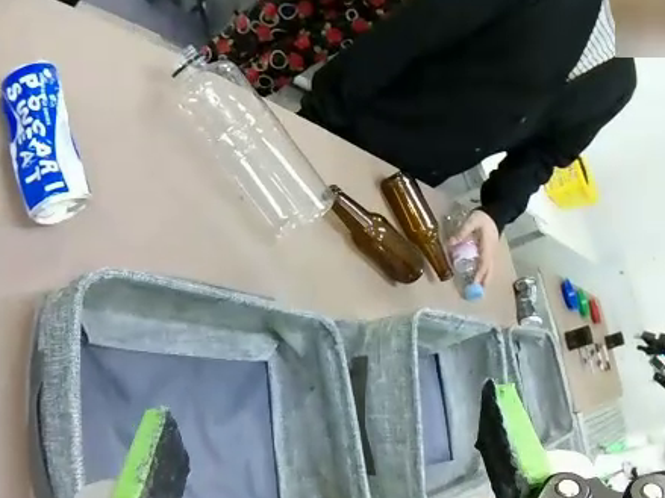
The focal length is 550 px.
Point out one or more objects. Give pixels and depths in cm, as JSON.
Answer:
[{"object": "dark can", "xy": [527, 300], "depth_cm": 119.6}, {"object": "Bottle bin", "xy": [64, 395], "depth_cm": 29.5}, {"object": "blue can", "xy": [44, 141], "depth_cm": 37.8}, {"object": "basket", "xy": [547, 385], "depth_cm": 106.7}]

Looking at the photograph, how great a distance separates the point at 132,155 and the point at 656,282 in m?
3.523

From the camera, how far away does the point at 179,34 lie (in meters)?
1.987

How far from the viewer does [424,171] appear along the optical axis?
3.525 feet

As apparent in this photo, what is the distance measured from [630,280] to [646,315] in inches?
10.04

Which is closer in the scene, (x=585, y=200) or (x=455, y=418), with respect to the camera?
(x=455, y=418)

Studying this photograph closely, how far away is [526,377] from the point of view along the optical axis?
1082 millimetres

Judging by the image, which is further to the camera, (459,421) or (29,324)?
(459,421)

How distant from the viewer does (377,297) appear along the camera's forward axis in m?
0.756

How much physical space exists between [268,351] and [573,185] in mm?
2137

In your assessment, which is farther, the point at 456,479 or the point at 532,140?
the point at 532,140

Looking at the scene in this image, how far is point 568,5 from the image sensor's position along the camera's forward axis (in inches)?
30.20

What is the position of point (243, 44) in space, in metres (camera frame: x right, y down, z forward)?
(-0.285, -0.668, 1.694)

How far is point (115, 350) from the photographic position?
0.410 meters

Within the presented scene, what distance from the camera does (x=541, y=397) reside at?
1065mm

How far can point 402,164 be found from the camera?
105.9cm

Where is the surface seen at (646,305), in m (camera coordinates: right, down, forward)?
(2.054, 0.349, 3.184)

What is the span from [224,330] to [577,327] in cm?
218.1
